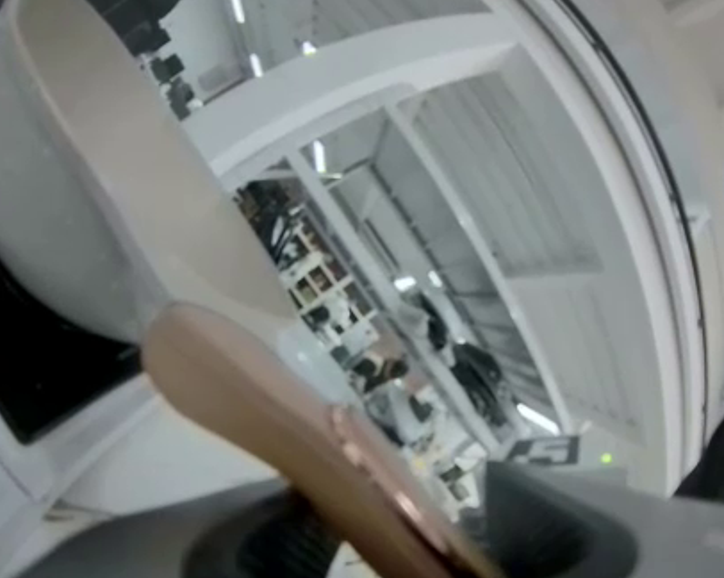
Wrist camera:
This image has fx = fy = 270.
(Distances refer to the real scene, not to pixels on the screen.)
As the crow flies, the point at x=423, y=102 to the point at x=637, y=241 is 2102mm.
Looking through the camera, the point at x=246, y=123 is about 827mm away.
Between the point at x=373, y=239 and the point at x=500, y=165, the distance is 3991mm.
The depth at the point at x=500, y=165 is 1917mm.
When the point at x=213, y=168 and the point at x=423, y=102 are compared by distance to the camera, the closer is the point at x=213, y=168.
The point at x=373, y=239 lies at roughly 5823mm from the camera.
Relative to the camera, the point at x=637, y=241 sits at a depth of 1010mm.
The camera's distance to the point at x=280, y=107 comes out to 839mm.
